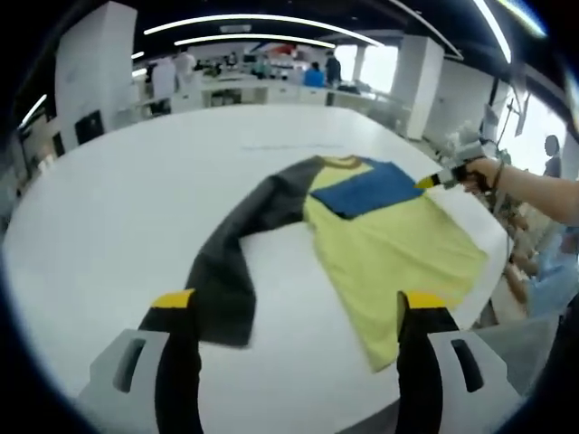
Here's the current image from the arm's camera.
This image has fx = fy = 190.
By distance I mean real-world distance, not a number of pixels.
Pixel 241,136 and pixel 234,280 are 47.4 cm apart.
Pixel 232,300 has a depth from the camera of 19.1 cm.
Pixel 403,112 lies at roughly 232.6 cm from the camera.
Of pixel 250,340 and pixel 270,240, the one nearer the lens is pixel 250,340.
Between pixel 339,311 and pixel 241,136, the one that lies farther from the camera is pixel 241,136.
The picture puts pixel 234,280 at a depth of 20.6 cm.
